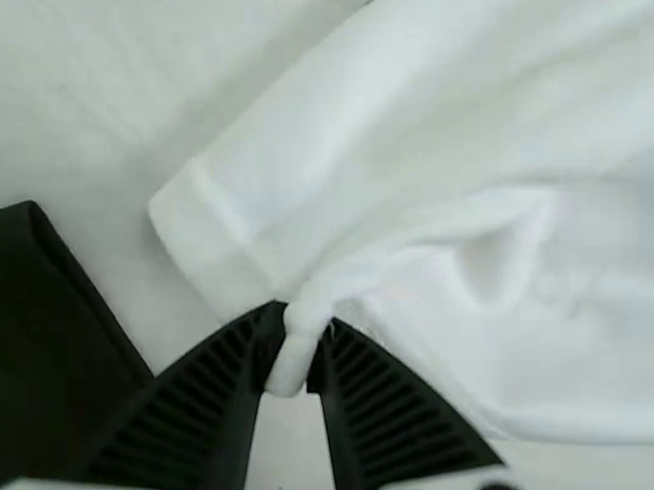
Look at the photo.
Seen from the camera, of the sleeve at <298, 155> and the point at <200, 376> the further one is the sleeve at <298, 155>.
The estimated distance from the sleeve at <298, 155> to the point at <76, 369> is 9.6cm.
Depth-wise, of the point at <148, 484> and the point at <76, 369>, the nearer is the point at <148, 484>.
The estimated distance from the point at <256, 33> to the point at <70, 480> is 10.5cm.
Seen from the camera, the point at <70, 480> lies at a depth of 7.9cm.
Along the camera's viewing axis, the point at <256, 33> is 13.7cm out.
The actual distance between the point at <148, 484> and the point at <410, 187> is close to 9.2cm.
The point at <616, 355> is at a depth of 17.4cm.
